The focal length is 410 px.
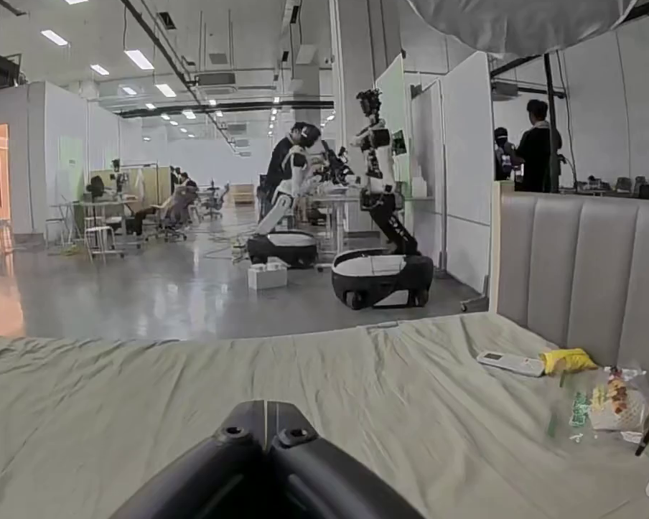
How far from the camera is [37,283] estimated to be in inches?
141.60

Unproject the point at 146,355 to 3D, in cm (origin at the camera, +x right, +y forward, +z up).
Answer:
(-42.0, 90.0, -23.8)

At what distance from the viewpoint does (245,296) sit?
130.11 inches

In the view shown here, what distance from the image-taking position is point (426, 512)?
442mm

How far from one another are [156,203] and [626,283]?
6.89 meters

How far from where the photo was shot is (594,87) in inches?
259.68

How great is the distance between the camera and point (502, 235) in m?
1.10

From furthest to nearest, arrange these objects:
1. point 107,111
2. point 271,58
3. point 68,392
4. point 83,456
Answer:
point 271,58, point 107,111, point 68,392, point 83,456

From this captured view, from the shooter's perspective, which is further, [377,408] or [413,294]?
[413,294]

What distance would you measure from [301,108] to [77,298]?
5.25m

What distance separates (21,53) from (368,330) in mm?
8026

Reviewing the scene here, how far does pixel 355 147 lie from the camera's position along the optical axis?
9.486ft

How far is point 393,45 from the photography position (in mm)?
5826

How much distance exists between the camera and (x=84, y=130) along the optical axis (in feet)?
21.90

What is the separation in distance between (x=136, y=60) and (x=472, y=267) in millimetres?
6813

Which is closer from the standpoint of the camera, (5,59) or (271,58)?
(5,59)

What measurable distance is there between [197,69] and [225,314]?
6.36m

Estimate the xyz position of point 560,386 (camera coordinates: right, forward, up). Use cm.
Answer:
(46.2, 69.4, -24.8)

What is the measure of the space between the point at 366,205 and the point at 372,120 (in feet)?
2.02

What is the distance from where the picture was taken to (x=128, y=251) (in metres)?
5.36

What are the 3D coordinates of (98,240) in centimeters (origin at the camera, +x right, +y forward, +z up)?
(-297.4, 482.8, 22.9)

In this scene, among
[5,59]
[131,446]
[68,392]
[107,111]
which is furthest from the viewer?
[107,111]

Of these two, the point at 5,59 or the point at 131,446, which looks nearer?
the point at 131,446
